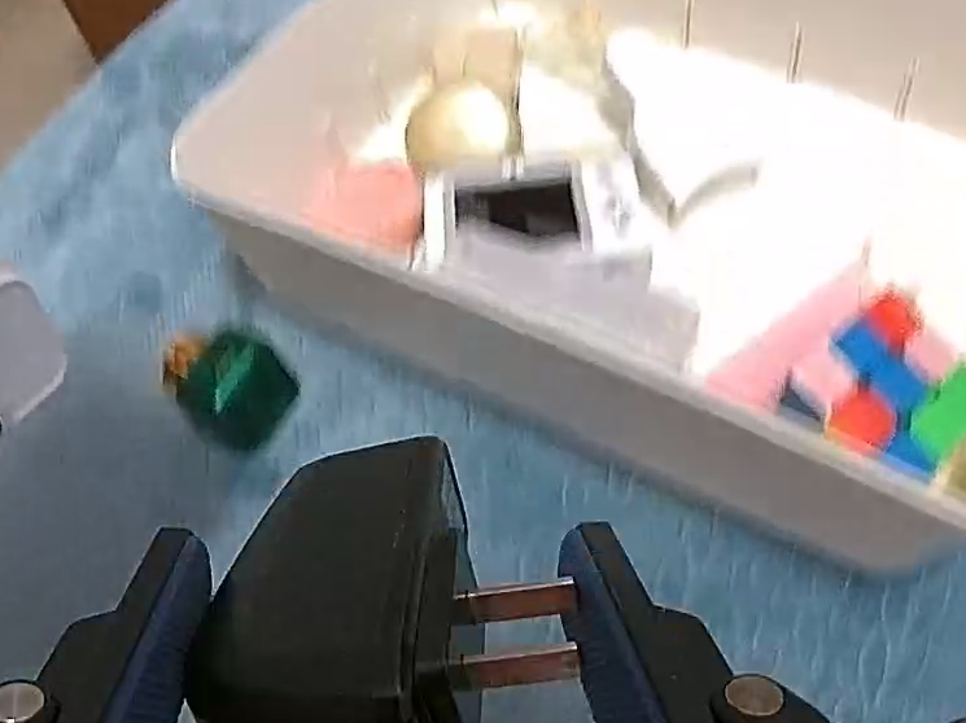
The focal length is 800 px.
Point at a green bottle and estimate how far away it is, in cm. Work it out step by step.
Pixel: (227, 382)
Opposite edges: (191, 419), (266, 344)
Span in pixels = √((266 − 191)² + (419 − 344)²) = 106 px
Actual span ≈ 3.8 cm
Distance from the camera = focal length × actual span ÷ span in pixels = 800 × 3.8 ÷ 106 = 28.7 cm
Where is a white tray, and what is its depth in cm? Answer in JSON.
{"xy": [868, 14], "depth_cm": 29.1}
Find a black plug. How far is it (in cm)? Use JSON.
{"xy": [335, 669], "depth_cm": 8.8}
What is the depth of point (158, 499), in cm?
29.6
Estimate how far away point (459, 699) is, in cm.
9.4
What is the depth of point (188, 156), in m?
0.288
